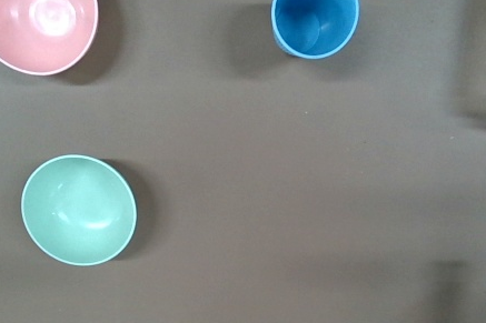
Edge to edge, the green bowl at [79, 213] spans 13 centimeters.
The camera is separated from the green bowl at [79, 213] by 49 centimeters.
